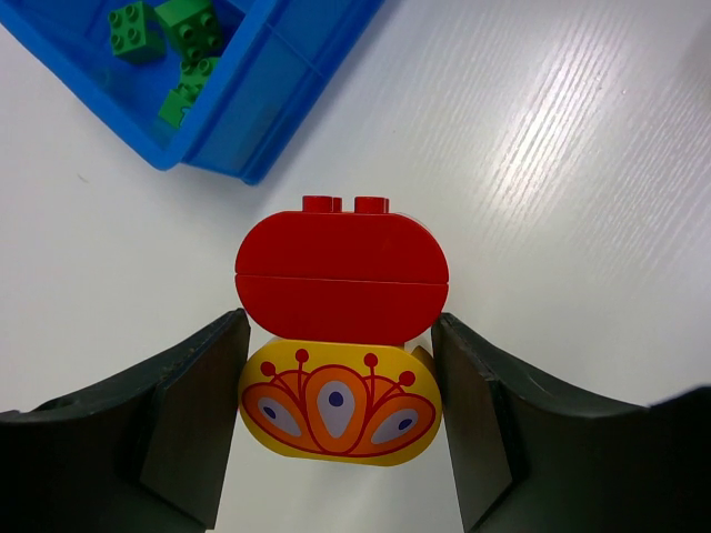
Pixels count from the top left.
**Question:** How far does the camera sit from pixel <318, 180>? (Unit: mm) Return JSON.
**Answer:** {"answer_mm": 282}

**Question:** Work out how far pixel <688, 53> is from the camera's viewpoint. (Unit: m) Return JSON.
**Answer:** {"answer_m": 0.214}

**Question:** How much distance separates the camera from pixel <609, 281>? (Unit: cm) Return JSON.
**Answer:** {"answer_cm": 22.6}

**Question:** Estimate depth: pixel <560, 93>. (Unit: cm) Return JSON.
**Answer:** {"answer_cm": 23.3}

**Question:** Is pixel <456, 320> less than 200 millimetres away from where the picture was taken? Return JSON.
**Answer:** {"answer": true}

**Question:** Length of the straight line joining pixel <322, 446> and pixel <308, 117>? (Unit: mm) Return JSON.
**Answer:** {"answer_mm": 217}

